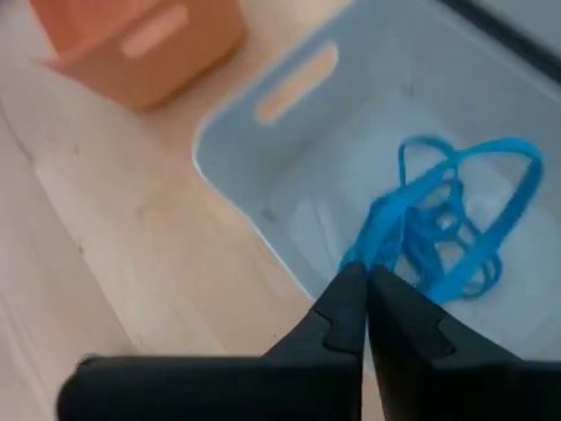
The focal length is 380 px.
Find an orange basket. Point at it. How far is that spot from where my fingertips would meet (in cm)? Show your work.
Where the fingertips would meet: at (370, 277), depth ≈ 10.9 cm
Orange basket: at (136, 46), depth ≈ 23.8 cm
Ahead = object depth - fingertip depth = 23.8 - 10.9 = 12.9 cm
Right of the fingertips ≈ -13.5 cm
Down from the fingertips ≈ -12.4 cm
Straight-line distance = √(ahead² + right² + down²) = √(12.9² + (-13.5)² + (-12.4)²) = 22.4 cm
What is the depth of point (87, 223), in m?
0.280
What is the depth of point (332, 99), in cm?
23.6
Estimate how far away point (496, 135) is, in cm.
21.0
